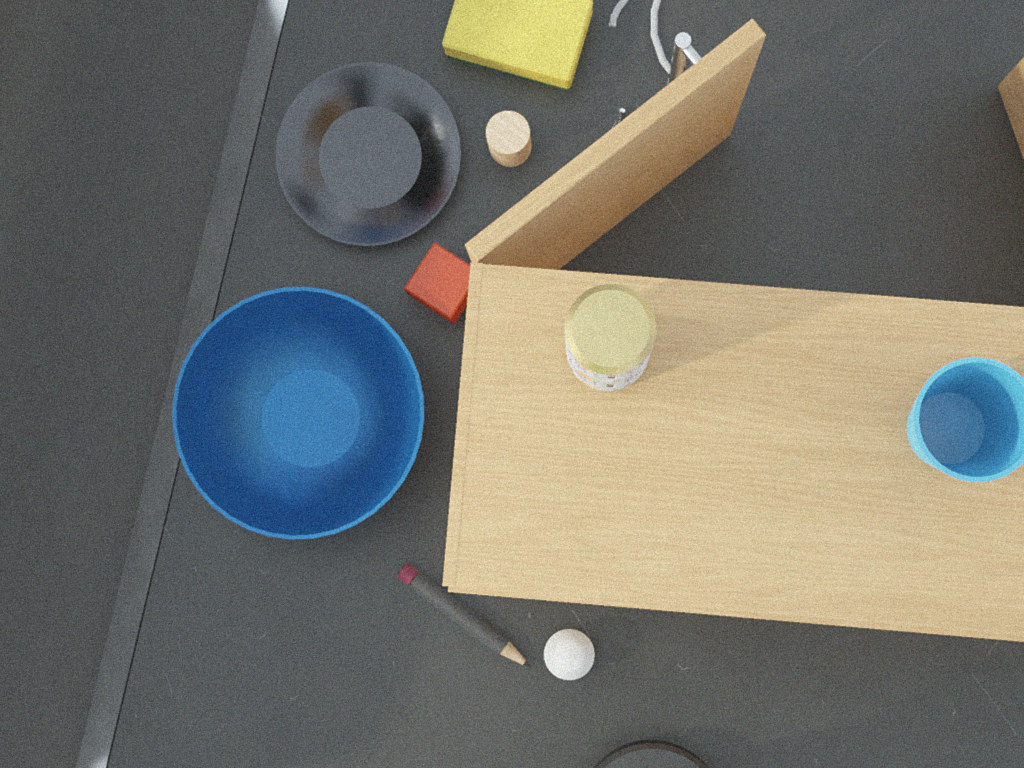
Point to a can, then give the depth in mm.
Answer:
(609, 336), 1145 mm

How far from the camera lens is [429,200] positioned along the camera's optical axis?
1604 mm

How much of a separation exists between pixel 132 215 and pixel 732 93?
880 mm

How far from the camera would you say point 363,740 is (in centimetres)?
158.7

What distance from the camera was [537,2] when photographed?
1590mm

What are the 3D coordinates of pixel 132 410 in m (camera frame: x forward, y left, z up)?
(2.286, 0.437, -0.031)

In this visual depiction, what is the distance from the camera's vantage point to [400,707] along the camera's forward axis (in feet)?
5.21

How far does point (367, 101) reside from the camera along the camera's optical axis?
1621mm

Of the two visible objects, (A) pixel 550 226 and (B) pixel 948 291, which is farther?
(B) pixel 948 291

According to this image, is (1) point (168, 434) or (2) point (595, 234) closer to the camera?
(2) point (595, 234)

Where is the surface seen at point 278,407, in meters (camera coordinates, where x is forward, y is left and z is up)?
(1.606, 0.189, -0.019)

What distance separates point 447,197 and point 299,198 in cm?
12.0

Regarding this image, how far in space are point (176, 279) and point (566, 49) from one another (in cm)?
90.2

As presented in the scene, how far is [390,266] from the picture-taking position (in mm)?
1616

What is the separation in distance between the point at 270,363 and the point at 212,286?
86.1 centimetres

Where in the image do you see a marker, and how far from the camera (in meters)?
[459,613], 1.578 meters

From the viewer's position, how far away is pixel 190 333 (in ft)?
8.00

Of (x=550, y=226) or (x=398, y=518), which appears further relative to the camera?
(x=398, y=518)

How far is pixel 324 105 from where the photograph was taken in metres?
1.62
